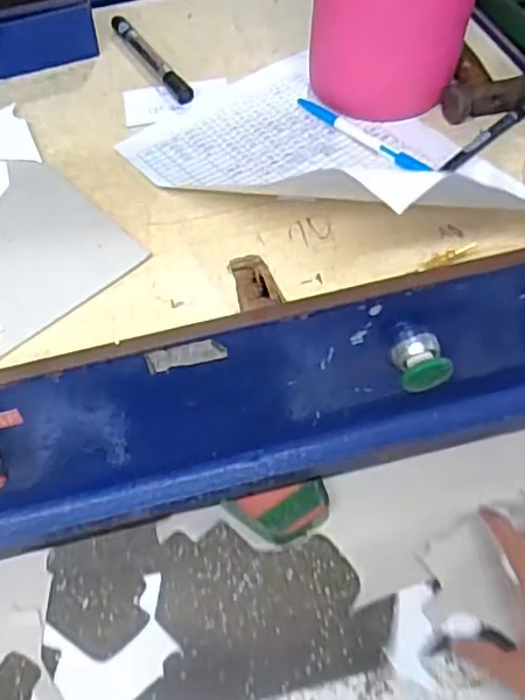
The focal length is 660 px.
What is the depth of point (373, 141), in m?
0.525
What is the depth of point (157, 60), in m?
0.602
